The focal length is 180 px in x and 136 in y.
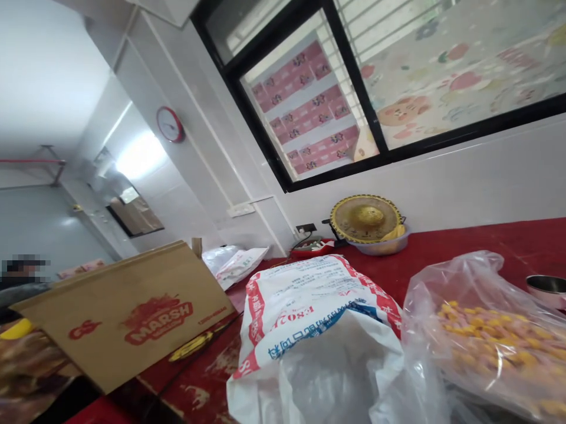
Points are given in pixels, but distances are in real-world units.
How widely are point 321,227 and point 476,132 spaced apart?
1.106 metres

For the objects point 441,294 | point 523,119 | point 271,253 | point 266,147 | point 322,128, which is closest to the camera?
point 441,294

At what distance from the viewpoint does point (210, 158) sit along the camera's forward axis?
1.389m

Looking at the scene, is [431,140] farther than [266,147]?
No

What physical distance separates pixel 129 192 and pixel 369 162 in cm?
655.5

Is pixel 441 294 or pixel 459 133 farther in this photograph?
pixel 459 133

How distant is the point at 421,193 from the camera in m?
0.979

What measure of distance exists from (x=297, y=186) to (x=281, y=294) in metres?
0.997

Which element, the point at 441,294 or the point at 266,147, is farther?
the point at 266,147

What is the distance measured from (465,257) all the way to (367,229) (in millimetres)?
590

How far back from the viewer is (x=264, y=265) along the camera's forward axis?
1510 millimetres

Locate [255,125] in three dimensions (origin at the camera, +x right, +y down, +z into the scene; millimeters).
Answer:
(-192, -828, 1361)

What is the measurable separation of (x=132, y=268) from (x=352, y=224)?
1.070 m

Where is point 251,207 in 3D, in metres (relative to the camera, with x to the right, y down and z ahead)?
(-0.228, -0.038, 1.384)

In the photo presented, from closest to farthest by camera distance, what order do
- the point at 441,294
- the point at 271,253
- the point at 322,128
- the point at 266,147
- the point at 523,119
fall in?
the point at 441,294, the point at 523,119, the point at 322,128, the point at 266,147, the point at 271,253

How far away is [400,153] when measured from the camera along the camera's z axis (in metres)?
0.987

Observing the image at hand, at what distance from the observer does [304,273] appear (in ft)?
2.664

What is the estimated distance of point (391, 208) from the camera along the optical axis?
1.066 metres

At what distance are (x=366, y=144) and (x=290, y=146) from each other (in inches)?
20.37

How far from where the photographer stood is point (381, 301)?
0.557 meters

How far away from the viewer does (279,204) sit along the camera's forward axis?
60.71 inches

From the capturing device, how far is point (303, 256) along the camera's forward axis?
1.251m

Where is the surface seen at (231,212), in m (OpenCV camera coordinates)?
(-0.423, 0.010, 1.570)
